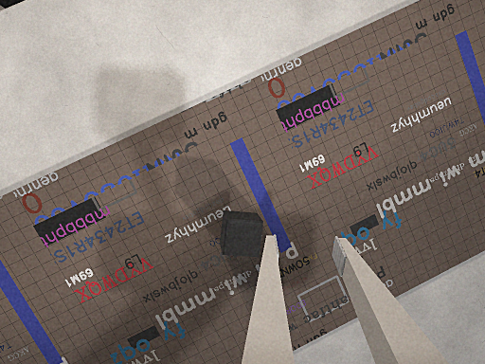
> Distance of the cube at [241, 233] from the lens, in cm? Answer in a sentence.
It's about 24.2 cm away.
> Sideways distance, fingertips to the cube at [241, 233], in cm? Tell me briefly.
Roughly 3.0 cm left.
